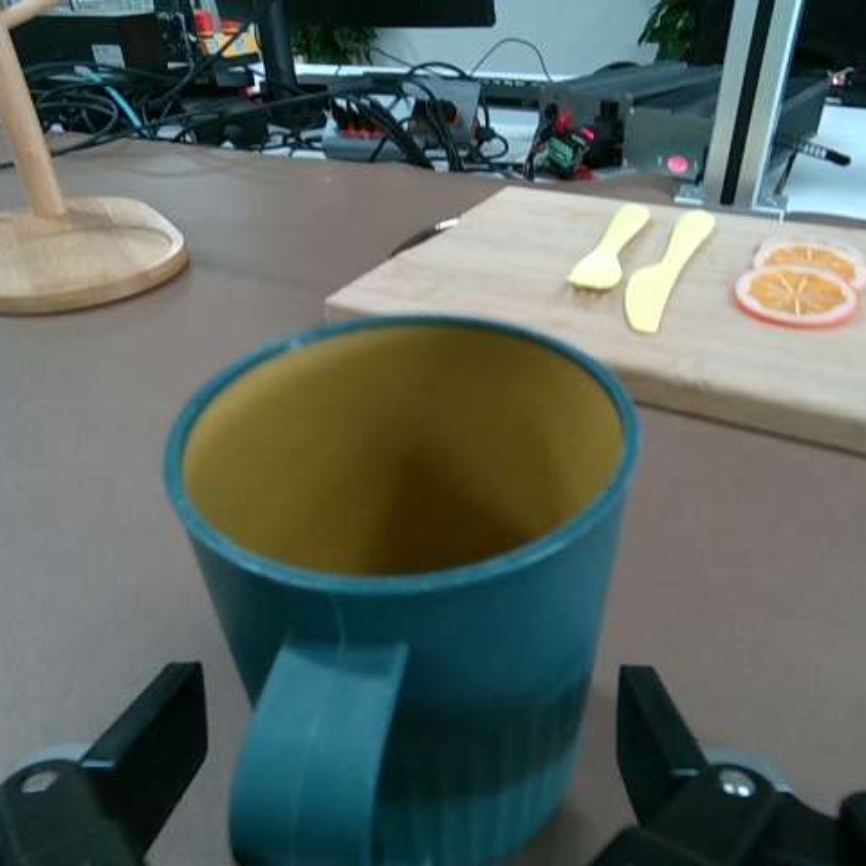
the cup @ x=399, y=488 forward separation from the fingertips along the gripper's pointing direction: 0.008 metres
